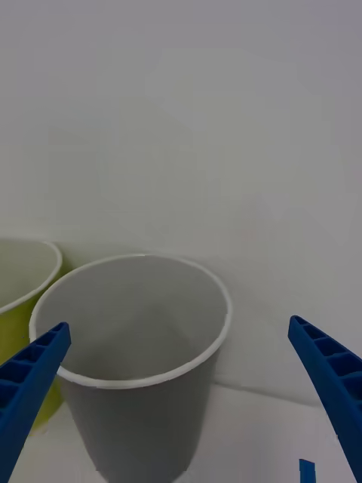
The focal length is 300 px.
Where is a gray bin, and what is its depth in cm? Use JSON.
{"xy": [139, 392], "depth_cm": 23.7}
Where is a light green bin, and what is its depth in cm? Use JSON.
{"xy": [18, 302], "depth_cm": 31.7}
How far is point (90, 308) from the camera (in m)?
0.385
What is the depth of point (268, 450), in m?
0.400
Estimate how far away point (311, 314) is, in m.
0.387
